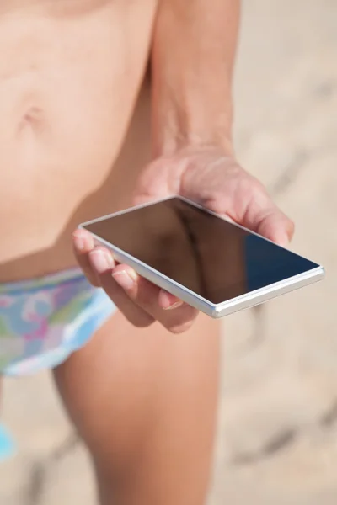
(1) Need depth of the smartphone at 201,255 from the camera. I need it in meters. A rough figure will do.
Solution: About 0.64 m
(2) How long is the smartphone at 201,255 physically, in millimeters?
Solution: About 140 mm
